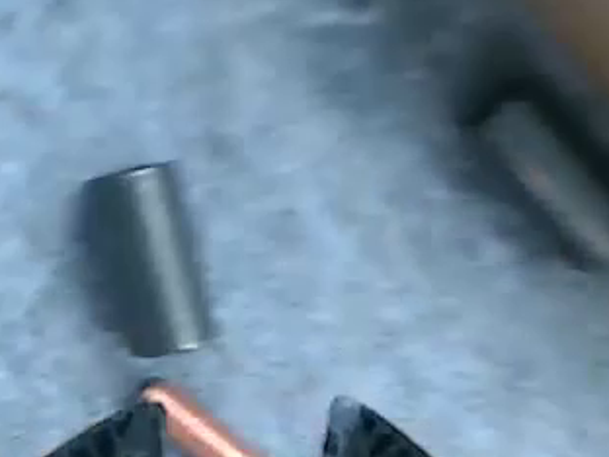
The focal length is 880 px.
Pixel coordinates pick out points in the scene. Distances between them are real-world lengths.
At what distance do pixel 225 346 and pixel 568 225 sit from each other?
68 mm

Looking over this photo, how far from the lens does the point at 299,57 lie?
0.169m

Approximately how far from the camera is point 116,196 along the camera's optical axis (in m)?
0.154

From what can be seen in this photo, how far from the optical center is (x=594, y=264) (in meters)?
0.163

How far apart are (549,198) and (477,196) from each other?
1.6 cm

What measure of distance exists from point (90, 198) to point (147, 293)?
0.80 inches

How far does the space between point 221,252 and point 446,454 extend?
61 millimetres

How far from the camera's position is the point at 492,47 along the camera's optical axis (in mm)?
171

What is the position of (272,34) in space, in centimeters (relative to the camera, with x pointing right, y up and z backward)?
(-0.6, 3.7, -16.8)

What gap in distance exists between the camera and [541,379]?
7.03 inches

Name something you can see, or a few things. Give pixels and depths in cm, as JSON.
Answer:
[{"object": "sleeve", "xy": [147, 258], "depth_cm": 15.6}, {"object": "loose bolt", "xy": [209, 448], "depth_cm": 16.7}]

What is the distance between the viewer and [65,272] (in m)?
0.169

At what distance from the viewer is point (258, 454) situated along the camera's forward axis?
6.86 inches

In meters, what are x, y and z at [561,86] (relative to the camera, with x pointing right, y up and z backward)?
(0.048, 0.027, -0.173)

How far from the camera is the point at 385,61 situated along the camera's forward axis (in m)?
0.170
